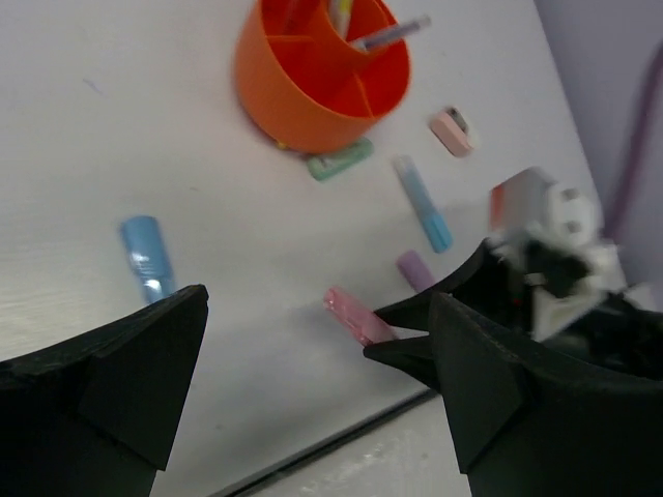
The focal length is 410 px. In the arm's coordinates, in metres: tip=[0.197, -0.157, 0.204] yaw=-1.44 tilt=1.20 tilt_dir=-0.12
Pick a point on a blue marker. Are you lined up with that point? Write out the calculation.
Blue marker: at (145, 259)
Spot straight below the gripper: (181, 325)
Gap right in the picture: about -0.033 m
Gap up in the picture: about 0.048 m
Picture right, in the arm's axes = (cos(yaw), sin(yaw)) = (cos(-1.44), sin(-1.44)) = (0.130, -0.991)
Picture up, in the arm's axes = (-sin(yaw), cos(yaw)) = (0.991, 0.130)
Move = gap right * picture right + gap up * picture up = -0.033 * (0.130, -0.991) + 0.048 * (0.991, 0.130) = (0.043, 0.039) m
Target = tip + move = (0.197, -0.157) + (0.043, 0.039) = (0.240, -0.118) m
Distance to move = sqrt(0.043^2 + 0.039^2) = 0.058 m
Lined up (within 0.02 m)? 0.058 >= 0.02, so no
